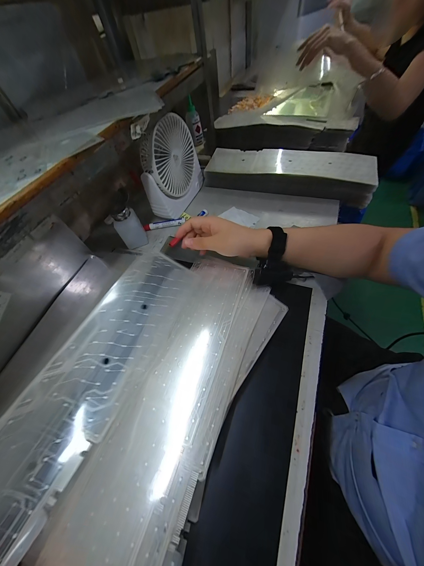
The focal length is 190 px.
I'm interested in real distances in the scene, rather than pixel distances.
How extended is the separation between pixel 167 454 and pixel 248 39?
183.5cm

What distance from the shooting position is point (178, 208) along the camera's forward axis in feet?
1.724

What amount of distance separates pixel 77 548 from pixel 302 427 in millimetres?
286

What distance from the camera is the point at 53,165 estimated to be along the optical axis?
231mm

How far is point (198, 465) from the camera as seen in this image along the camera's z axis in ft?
0.747

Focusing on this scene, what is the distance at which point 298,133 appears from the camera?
1.877 ft

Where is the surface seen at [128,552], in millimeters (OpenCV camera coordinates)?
(-86, 276, 199)

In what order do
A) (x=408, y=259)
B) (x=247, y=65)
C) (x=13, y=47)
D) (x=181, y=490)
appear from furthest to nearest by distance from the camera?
(x=247, y=65) > (x=13, y=47) > (x=408, y=259) > (x=181, y=490)

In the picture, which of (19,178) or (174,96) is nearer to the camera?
(19,178)

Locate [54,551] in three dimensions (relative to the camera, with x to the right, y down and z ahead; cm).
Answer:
(-16.8, 28.8, 20.8)

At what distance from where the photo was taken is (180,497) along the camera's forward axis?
8.48 inches

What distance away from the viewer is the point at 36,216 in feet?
0.752

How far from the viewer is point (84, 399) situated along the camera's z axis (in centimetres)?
25.9

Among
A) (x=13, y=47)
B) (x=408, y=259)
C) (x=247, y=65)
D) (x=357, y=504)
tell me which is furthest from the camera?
(x=247, y=65)

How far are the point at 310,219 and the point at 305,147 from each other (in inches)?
11.18

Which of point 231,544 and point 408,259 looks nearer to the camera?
point 231,544

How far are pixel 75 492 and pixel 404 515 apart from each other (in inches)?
15.56

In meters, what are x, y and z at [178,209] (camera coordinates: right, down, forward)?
(-0.091, -0.198, 0.527)

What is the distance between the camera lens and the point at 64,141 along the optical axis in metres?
0.270

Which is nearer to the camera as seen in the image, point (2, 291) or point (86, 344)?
point (86, 344)

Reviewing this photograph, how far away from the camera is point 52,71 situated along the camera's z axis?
42.6 cm

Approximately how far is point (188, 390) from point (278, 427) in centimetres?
13.4

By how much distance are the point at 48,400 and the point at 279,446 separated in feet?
0.999
